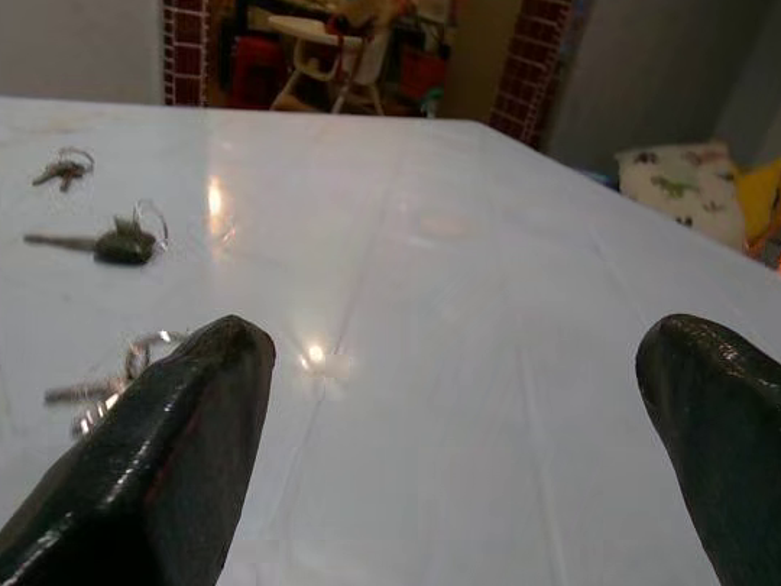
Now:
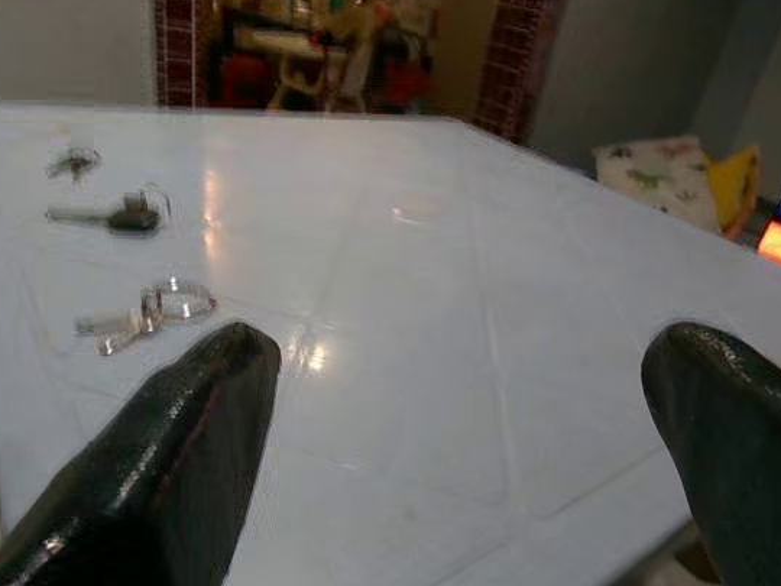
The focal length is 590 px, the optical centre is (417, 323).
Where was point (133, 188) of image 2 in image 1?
[126, 207]
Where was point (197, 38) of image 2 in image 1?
[208, 21]
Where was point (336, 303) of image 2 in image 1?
[350, 354]
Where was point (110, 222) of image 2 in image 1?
[98, 248]
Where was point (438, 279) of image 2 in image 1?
[465, 322]
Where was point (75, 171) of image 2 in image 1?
[64, 178]
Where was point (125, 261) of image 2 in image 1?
[111, 297]
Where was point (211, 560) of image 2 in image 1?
on the gripper
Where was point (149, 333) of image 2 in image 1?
hidden
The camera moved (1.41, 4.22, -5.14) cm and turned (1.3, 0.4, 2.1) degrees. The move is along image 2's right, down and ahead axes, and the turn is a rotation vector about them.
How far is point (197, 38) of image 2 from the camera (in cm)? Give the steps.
Match in image 1: (208, 21)
Lens distortion: small
Without the rotation = (208, 21) rotated by (-1.3, -0.4, -2.1) degrees = (195, 45)
Disparity in y = 45 - 38 = 7 px, too small to triangulate
Depth by eye ~ 108.1 cm
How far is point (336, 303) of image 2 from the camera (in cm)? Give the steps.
Match in image 1: (350, 354)
Lens distortion: small
Without the rotation = (350, 354) rotated by (-1.3, -0.4, -2.1) degrees = (347, 370)
Disparity in y = 370 - 303 = 67 px
Pixels from centre = 370 - 323 = 47 px
Depth = (focal length * move down - pixels from centre * move ahead) / disparity = (590 * 4.22 - 47 * (-5.14)) / 67 = (2489.8 - (-241.58)) / 67 = 2731.38 / 67 = 40.8 cm
